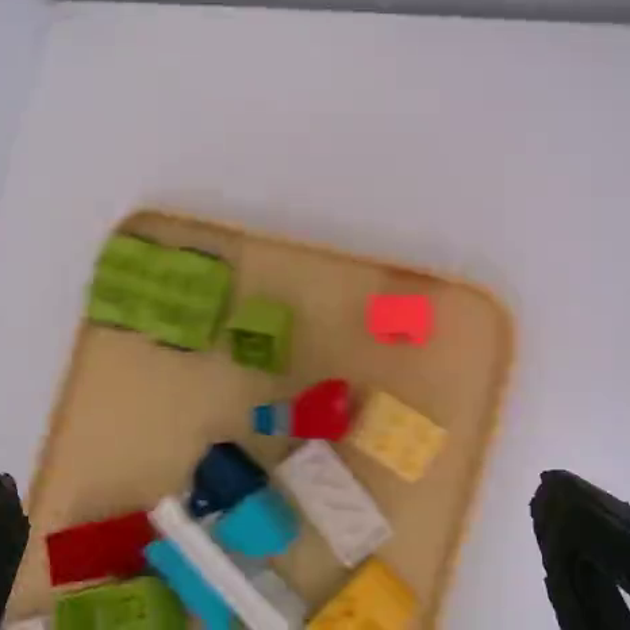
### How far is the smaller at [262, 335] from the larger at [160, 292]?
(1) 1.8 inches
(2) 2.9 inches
(2) 2.9 inches

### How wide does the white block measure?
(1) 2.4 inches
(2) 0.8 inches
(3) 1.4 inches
(3) 1.4 inches

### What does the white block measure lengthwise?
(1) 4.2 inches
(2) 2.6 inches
(2) 2.6 inches

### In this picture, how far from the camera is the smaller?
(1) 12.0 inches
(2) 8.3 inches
(1) 12.0 inches

